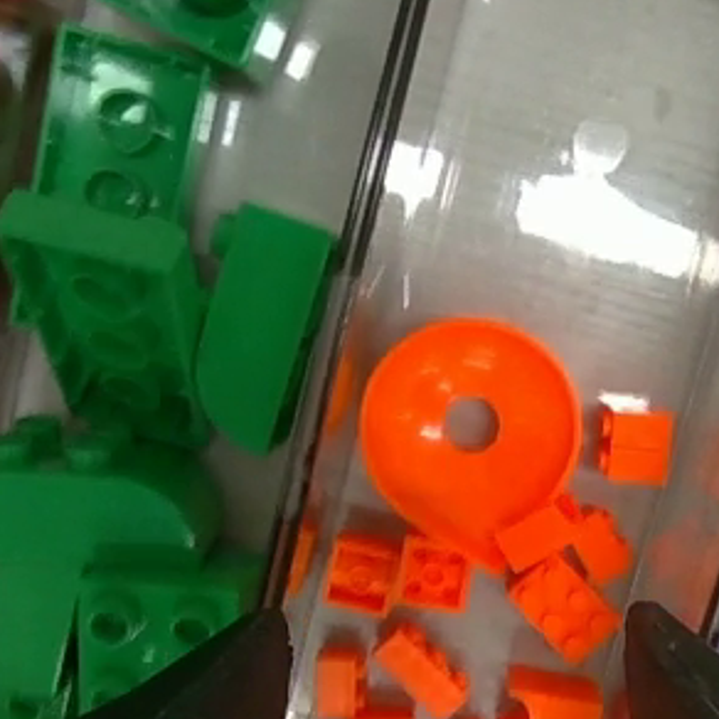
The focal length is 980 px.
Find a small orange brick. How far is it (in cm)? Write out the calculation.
Position in the image: (405, 653)
Opposite edges: (387, 633), (458, 708)
Span in pixels = √((458 - 387)² + (708 - 633)²) = 103 px
Physical span ≈ 2.5 cm
Distance = focal length · physical span / span in pixels = 980 · 2.5 / 103 = 23.8 cm
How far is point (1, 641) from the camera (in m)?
0.20
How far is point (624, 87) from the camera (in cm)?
21.5
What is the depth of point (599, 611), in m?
0.23
